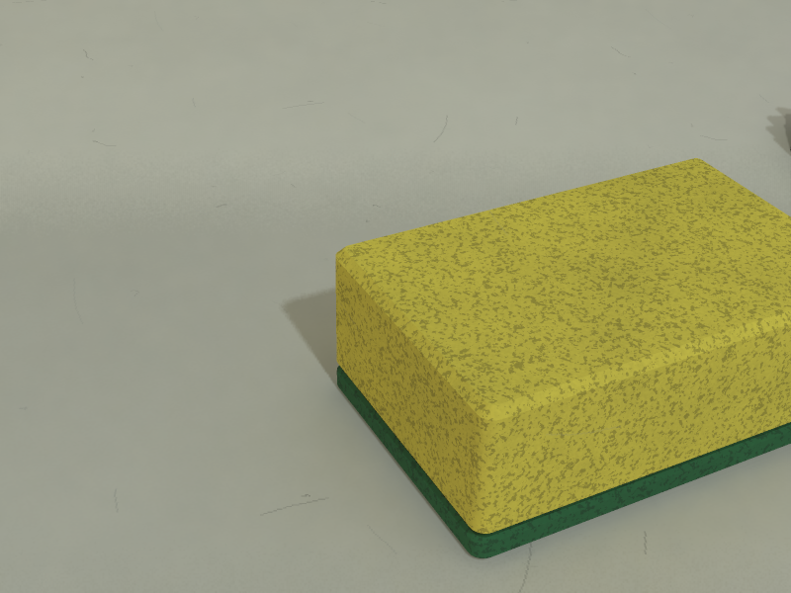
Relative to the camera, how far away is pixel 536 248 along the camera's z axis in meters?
0.28

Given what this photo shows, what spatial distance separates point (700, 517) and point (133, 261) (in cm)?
17.1

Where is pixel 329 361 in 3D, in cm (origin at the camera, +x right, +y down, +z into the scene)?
(-1.6, 1.6, 31.2)

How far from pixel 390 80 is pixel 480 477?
242 mm

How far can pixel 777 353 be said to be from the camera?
0.875 ft

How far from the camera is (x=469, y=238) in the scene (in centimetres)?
28.7

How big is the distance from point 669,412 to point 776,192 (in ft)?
0.51

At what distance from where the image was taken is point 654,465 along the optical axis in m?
0.27

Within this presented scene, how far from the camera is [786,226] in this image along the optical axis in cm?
29.4

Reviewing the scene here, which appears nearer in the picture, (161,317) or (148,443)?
(148,443)

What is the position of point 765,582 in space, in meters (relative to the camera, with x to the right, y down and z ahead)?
(0.075, 0.058, 0.252)

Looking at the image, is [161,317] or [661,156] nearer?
[161,317]

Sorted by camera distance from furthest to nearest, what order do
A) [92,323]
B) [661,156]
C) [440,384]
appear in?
[661,156] → [92,323] → [440,384]

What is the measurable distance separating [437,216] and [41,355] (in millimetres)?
124

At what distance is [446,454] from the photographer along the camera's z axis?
25.4 cm

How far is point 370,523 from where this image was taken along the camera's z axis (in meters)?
0.27

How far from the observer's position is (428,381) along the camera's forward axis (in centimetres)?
25.3
